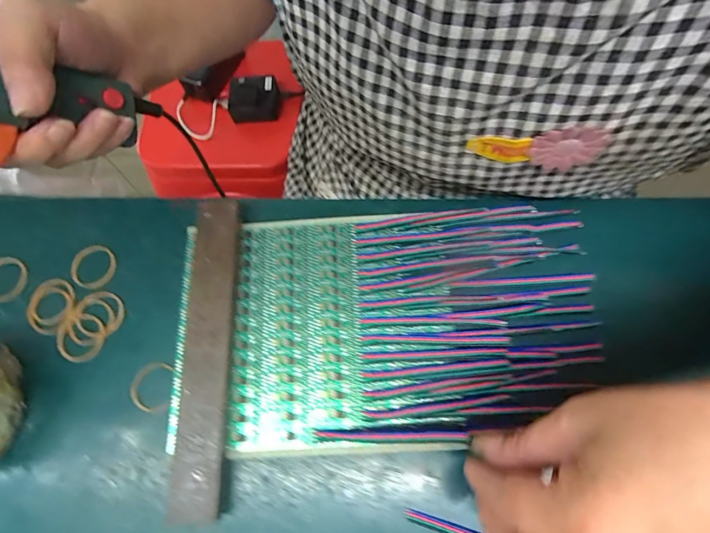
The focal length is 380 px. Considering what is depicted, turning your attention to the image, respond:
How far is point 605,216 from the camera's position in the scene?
27.3 centimetres

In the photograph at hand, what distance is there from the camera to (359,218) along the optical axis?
0.291m

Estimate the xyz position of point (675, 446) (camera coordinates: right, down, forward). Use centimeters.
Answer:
(10.8, 6.0, 12.6)

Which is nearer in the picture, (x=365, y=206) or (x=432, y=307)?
(x=432, y=307)

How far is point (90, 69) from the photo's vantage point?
22.9 cm

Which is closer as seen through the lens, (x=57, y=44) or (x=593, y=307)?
(x=57, y=44)

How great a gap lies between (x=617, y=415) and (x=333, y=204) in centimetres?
22.4

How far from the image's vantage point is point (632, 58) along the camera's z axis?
16.6cm

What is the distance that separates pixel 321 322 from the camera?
26.6cm

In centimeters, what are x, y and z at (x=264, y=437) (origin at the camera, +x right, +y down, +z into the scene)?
(-6.0, 11.2, 24.5)

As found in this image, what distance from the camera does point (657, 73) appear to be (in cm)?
17.0

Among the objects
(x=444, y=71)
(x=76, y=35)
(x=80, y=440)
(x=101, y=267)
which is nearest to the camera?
(x=444, y=71)

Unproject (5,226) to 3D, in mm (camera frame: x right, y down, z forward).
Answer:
(-270, -31, 287)

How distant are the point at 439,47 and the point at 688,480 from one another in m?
0.197

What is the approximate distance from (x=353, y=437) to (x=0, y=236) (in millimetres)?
305

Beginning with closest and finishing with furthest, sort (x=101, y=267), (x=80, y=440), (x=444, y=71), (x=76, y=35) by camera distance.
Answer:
(x=444, y=71) < (x=76, y=35) < (x=80, y=440) < (x=101, y=267)

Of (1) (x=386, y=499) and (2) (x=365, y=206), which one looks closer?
(1) (x=386, y=499)

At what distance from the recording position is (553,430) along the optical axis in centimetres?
16.7

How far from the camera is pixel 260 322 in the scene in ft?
0.880

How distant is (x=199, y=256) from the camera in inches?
10.50

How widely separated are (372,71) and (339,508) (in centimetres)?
26.6

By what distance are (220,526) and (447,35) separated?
0.988 ft

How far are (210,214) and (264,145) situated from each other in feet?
1.447
